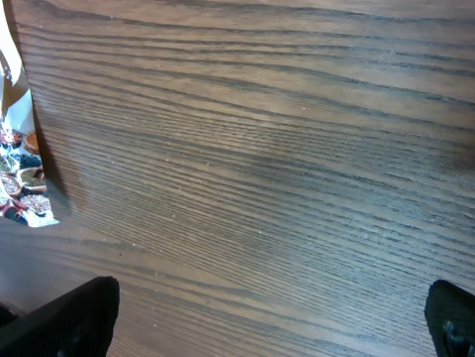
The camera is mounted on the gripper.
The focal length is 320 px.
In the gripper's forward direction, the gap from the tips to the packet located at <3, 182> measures 4.8in.
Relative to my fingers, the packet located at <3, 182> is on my left.
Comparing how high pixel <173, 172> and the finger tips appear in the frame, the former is higher.
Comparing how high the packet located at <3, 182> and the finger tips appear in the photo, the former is higher.
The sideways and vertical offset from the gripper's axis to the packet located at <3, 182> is 7.3in to the left and 0.9in down.
